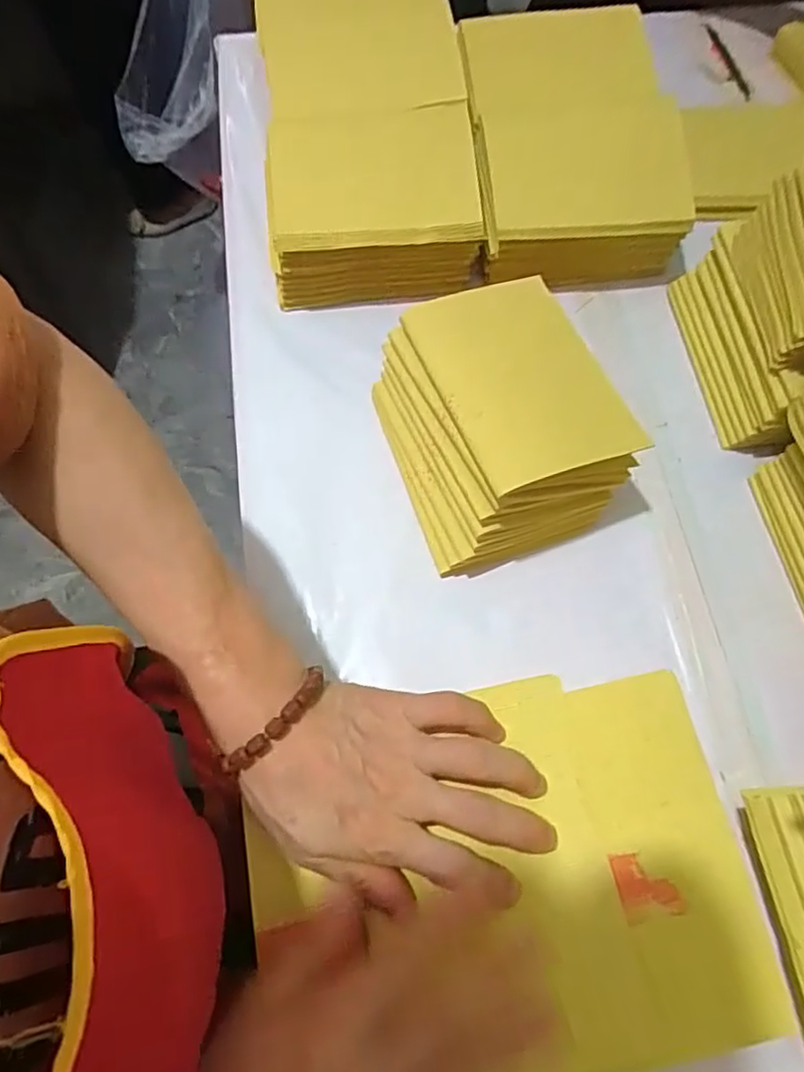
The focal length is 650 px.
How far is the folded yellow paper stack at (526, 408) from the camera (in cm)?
46.9
